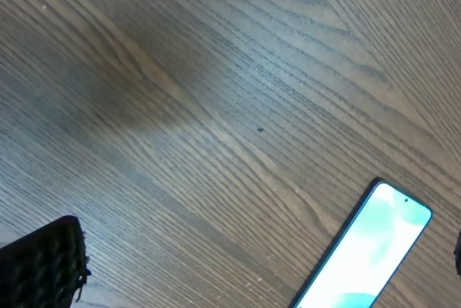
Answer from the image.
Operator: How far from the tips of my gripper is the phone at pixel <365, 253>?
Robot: around 11.1 inches
